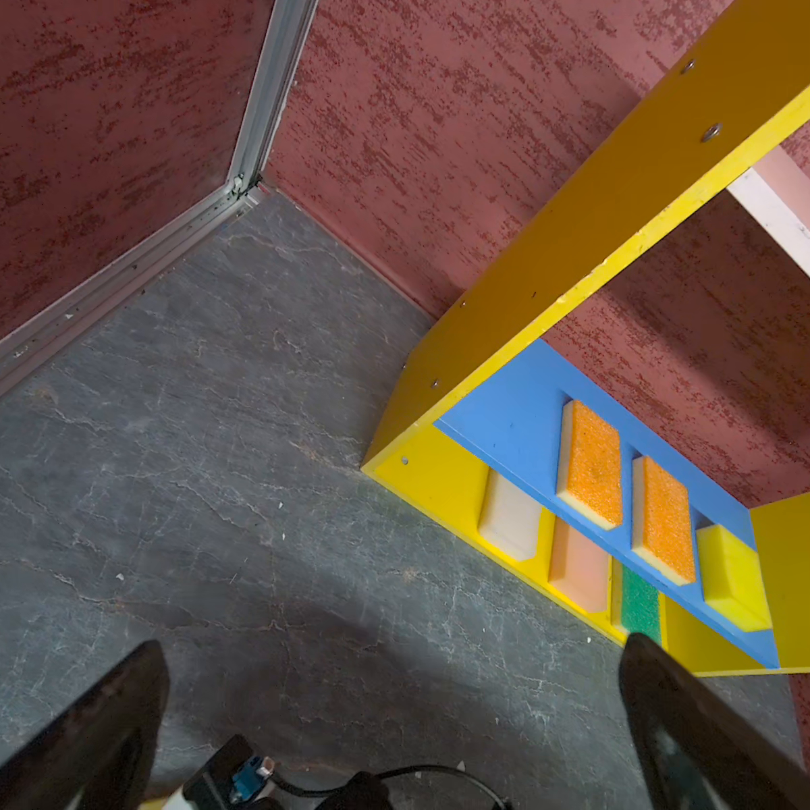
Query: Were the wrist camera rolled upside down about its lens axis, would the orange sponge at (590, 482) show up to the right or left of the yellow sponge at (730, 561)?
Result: right
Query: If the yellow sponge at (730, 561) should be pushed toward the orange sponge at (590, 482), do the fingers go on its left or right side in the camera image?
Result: right
